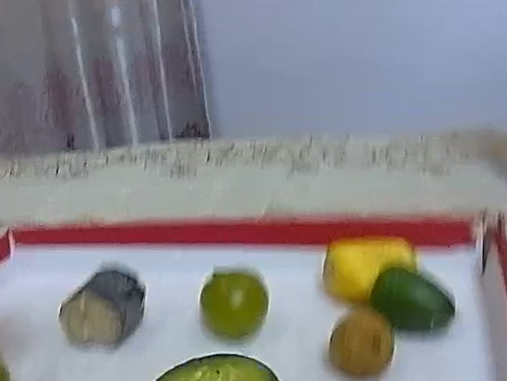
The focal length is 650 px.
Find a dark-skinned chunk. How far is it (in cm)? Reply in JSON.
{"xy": [105, 309], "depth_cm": 31.6}
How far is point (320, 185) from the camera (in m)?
0.537
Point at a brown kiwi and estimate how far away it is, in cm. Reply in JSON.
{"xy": [360, 344], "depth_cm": 27.2}
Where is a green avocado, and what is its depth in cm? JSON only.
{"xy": [412, 300], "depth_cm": 29.1}
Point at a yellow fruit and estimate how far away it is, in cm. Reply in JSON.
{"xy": [365, 266], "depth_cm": 32.4}
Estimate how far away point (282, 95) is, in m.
1.331
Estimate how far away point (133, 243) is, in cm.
40.5
